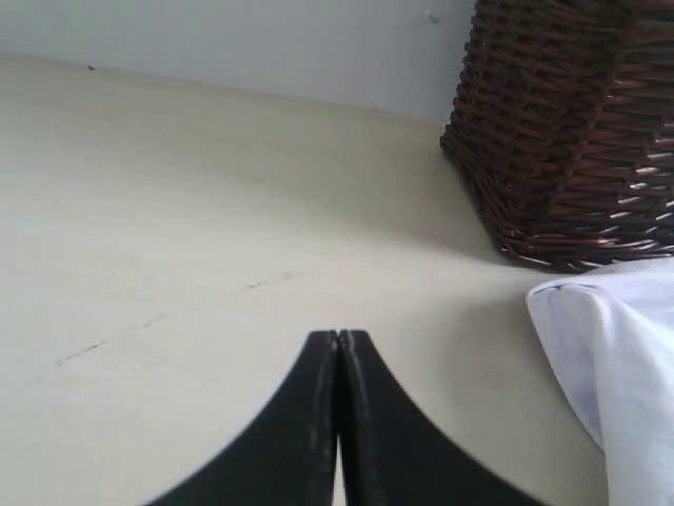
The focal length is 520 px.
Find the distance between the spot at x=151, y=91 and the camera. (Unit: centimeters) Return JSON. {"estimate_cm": 61.8}
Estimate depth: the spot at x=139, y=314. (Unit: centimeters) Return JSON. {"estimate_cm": 34.4}
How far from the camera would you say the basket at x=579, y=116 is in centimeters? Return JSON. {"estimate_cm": 37.5}
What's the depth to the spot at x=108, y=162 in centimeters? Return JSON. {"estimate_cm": 48.3}
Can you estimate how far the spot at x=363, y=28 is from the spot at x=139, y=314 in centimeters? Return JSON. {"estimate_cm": 43.3}
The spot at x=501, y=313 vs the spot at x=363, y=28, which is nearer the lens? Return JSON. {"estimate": "spot at x=501, y=313"}
